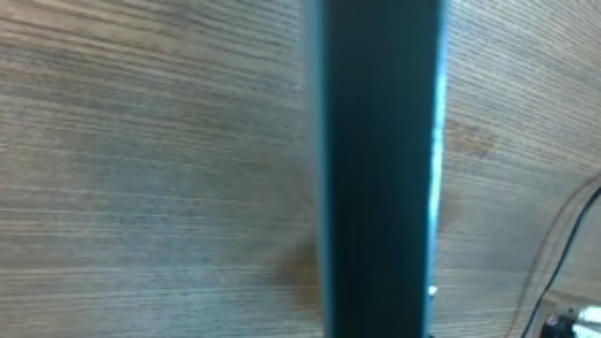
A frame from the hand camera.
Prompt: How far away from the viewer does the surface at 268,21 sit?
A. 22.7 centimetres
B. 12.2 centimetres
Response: A

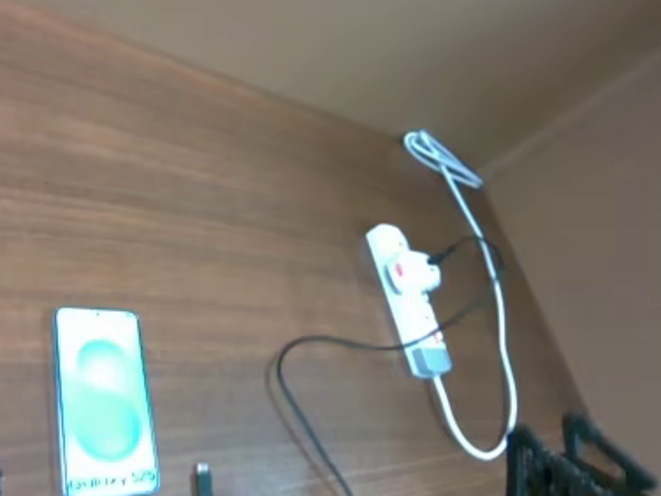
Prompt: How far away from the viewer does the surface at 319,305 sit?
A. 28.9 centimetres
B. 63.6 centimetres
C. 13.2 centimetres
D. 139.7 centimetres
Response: B

